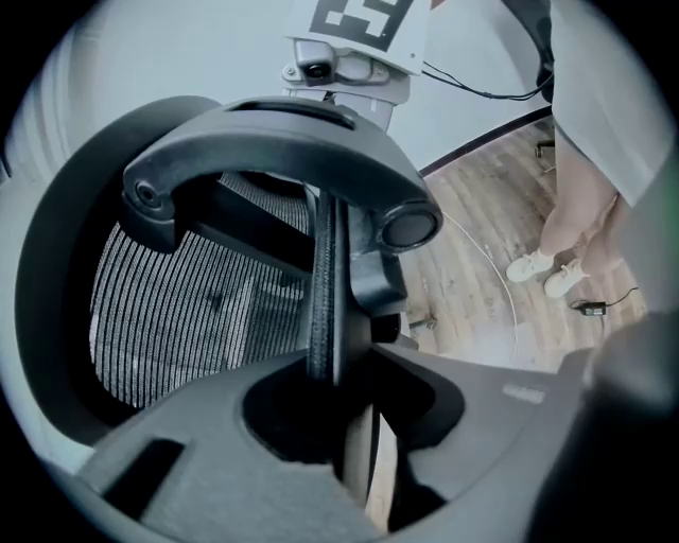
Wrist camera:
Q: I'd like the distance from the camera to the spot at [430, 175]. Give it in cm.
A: 114.3 centimeters.
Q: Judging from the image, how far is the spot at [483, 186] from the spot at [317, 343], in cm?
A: 133.5 centimeters.
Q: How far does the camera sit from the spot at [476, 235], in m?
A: 0.797 meters.
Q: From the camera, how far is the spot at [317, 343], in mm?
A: 64 millimeters.
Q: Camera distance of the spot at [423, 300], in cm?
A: 95.6 centimeters.
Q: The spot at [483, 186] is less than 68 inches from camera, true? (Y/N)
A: Y.
